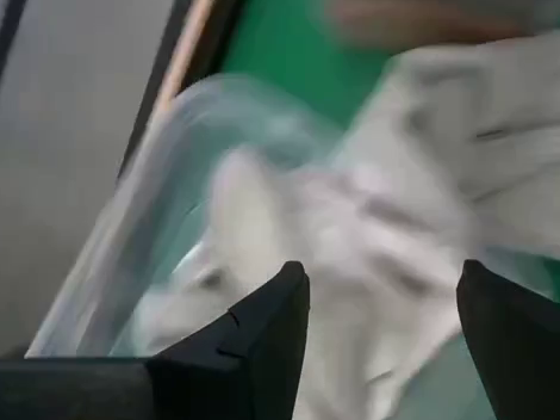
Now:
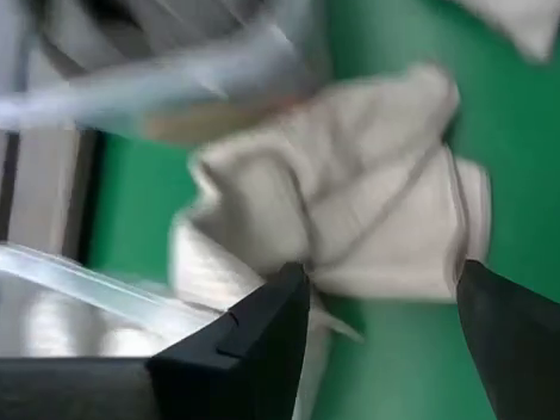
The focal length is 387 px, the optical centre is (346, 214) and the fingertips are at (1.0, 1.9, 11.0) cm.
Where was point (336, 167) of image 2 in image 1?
[521, 112]
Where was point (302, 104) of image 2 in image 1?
[521, 39]
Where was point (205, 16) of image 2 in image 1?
out of view
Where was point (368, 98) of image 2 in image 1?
out of view
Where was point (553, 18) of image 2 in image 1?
out of view
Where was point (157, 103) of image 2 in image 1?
out of view
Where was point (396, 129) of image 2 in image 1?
out of view
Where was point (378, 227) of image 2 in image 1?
[527, 182]
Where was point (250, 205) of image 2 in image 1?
[434, 119]
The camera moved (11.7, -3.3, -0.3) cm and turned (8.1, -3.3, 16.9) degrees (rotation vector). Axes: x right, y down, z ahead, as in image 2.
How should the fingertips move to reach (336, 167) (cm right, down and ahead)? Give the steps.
Match in image 1: (521, 112)
Lens distortion: small
With the camera's turn undone = (521, 112) rotated by (-8.1, 3.3, -16.9) degrees = (512, 118)
Disparity in x = 512 - 336 = 176 px
Pixels from centre = 512 - 346 = 166 px
Depth = (focal length * move right - pixels from centre * move ahead) / disparity = (387 * 11.7 - 166 * (-0.3)) / 176 = (4527.9 - (-49.8)) / 176 = 4577.7 / 176 = 26.0 cm
Right of the camera = (x - centre x) * depth / focal length = (336 - 346) * 26.0 / 387 = -0.7 cm
Down from the camera = (y - centre y) * depth / focal length = (167 - 214) * 26.0 / 387 = -3.2 cm
From the fingertips = (right, down, depth) - fingertips = (-0.7, -3.2, 26.0) - (1.0, 1.9, 11.0) = (-1.7, -5.1, 15.0) cm
Would closing now pinch that exact spot? no
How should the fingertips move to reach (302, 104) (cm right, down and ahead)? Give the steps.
Match in image 1: (521, 39)
Lens distortion: small
With the camera's turn undone = (521, 39) rotated by (-8.1, 3.3, -16.9) degrees = (488, 54)
Disparity in x = 488 - 302 = 186 px
Pixels from centre = 488 - 346 = 142 px
Depth = (focal length * move right - pixels from centre * move ahead) / disparity = (387 * 11.7 - 142 * (-0.3)) / 186 = (4527.9 - (-42.6)) / 186 = 4570.5 / 186 = 24.6 cm
Right of the camera = (x - centre x) * depth / focal length = (302 - 346) * 24.6 / 387 = -2.8 cm
Down from the camera = (y - centre y) * depth / focal length = (104 - 214) * 24.6 / 387 = -7.0 cm
From the fingertips = (right, down, depth) - fingertips = (-2.8, -7.0, 24.6) - (1.0, 1.9, 11.0) = (-3.8, -8.9, 13.6) cm
Would closing now pinch that exact spot? no
